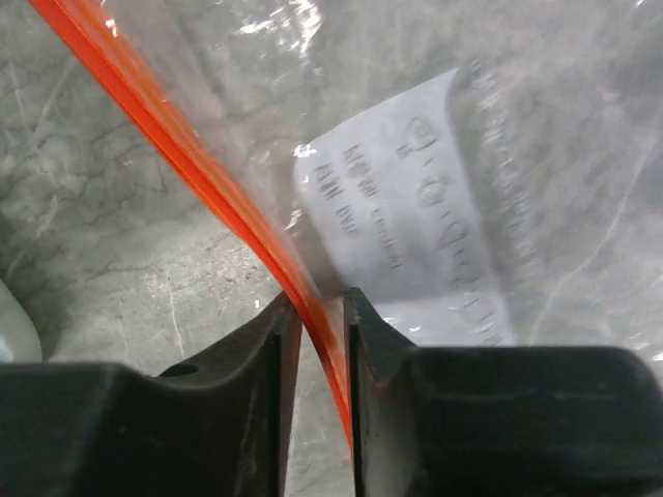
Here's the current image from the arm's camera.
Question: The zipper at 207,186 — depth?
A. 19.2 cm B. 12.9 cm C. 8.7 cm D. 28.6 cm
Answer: B

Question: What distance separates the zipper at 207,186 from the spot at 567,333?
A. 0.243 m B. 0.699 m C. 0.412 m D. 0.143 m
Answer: D

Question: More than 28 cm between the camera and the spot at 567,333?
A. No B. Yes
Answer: A

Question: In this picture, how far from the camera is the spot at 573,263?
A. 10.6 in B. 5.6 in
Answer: B

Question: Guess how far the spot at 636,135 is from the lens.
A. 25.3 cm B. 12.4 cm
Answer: B

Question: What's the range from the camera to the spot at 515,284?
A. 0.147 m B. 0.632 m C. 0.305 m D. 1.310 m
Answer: A

